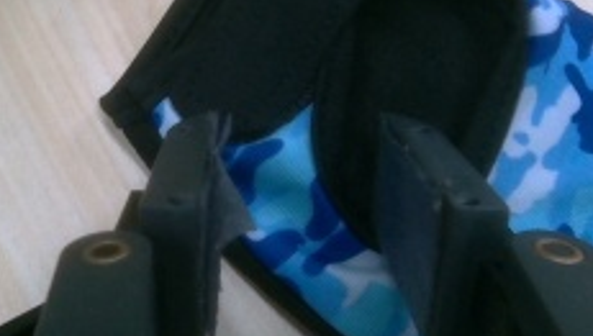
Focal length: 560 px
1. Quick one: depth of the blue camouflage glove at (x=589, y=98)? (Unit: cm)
approx. 10.1 cm
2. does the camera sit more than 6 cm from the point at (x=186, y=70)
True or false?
true
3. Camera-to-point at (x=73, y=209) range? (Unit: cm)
approx. 11.1 cm
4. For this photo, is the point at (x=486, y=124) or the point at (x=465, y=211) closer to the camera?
the point at (x=465, y=211)
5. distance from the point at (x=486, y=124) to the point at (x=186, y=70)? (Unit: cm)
approx. 5.4 cm
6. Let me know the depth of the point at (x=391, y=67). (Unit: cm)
approx. 10.1 cm
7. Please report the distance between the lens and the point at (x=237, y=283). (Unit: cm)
approx. 9.3 cm
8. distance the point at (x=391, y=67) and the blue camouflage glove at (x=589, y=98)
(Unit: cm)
approx. 3.4 cm
